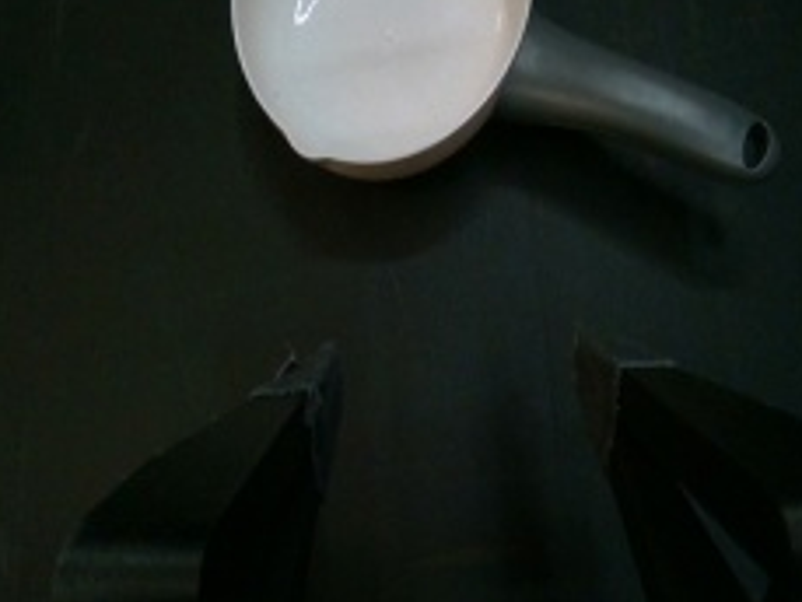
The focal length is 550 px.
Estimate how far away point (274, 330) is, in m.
0.20
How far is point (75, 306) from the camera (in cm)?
20.7
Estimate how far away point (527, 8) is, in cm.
19.0
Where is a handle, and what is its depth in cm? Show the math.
Position in the image: (558, 78)
Endpoints: (516, 62), (772, 167)
Span in the image = sqrt((772 - 516)^2 + (167 - 62)^2) = 277 px
Actual span ≈ 8.3 cm
Depth = focal length * actual span / span in the image = 550 * 8.3 / 277 = 16.5 cm
